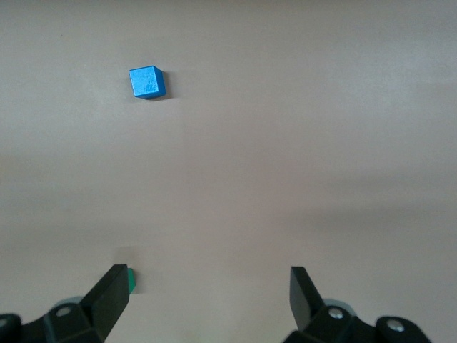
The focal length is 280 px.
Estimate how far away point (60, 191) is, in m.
0.602
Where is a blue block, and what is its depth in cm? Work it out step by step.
Pixel: (148, 85)
Edge pixels: (132, 85), (163, 79)
Apparent size = sqrt((163 - 132)**2 + (85 - 79)**2) = 32 px
Real size ~ 5.9 cm
Distance from the camera = focal length * real size / apparent size = 280 * 5.9 / 32 = 51.6 cm
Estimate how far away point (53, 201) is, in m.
0.606
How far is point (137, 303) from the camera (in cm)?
64.7
